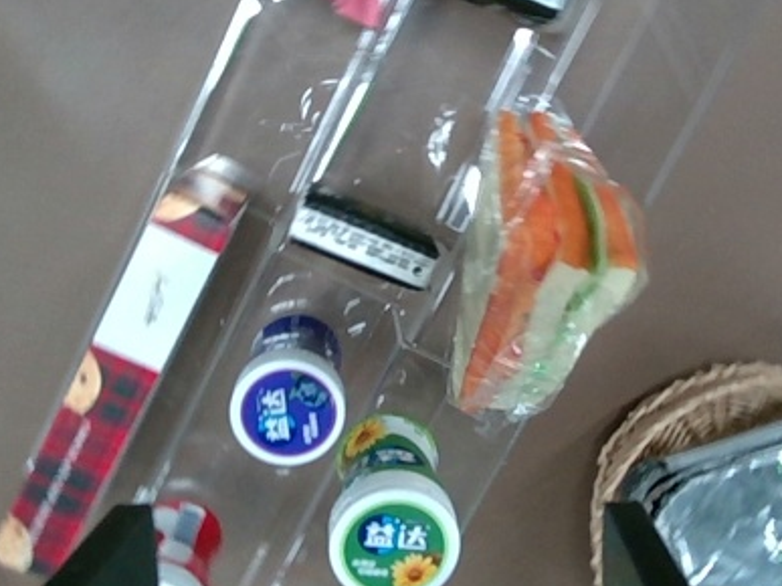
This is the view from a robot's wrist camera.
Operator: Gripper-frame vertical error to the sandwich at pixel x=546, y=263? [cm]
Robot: Move the gripper 2.8 cm up.
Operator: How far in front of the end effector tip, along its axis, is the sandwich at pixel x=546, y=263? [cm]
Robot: Looks like 13.9 cm.
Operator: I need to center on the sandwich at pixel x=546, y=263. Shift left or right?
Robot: right
